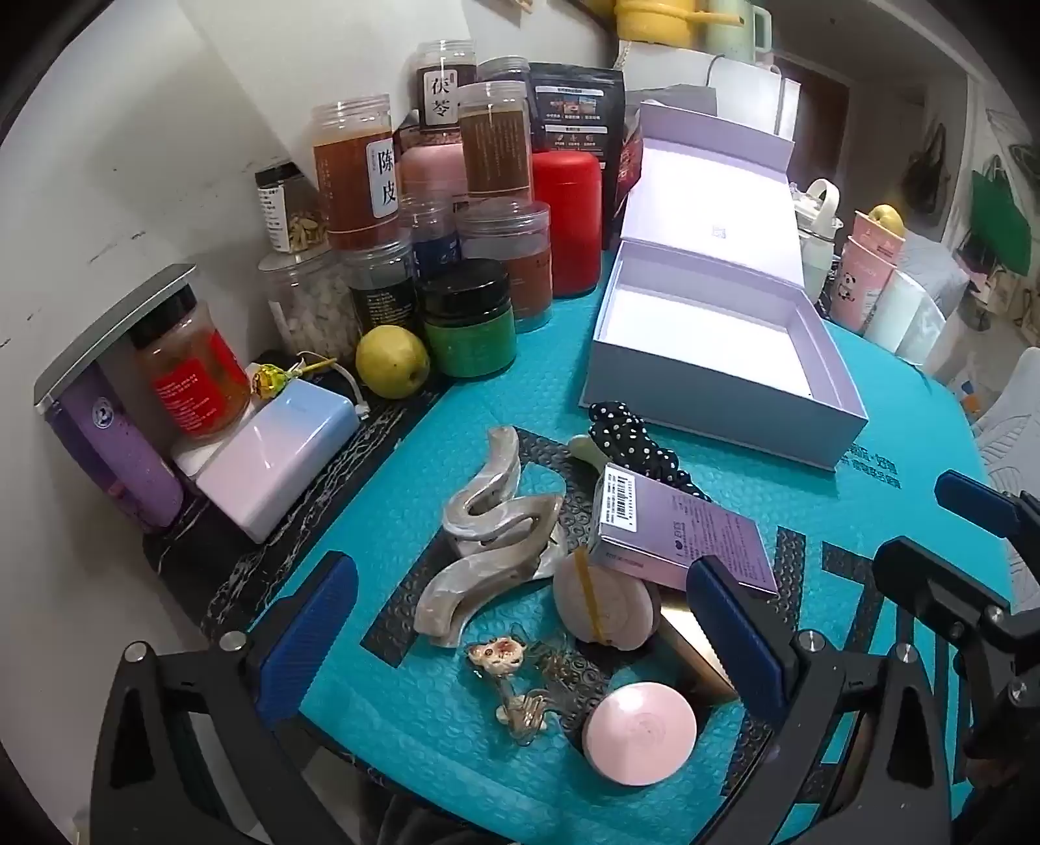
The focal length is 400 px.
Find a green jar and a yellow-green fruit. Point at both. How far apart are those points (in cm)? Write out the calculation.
Green jar: pixel (470, 324), depth ≈ 27.8 cm
Yellow-green fruit: pixel (392, 361), depth ≈ 27.0 cm
Gap in the image plane ≈ 6.1 cm
Depth gap = 27.8 - 27.0 = 0.8 cm
Straight-line distance = √(gap in the image plane² + depth gap²) = √(6.1² + 0.8²) = 6.2 cm
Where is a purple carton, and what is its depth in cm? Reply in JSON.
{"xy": [676, 533], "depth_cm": 15.4}
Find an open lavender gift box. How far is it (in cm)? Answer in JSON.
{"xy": [715, 350], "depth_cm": 34.3}
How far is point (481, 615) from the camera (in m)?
0.189
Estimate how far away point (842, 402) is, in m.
0.248
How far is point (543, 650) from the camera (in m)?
0.163
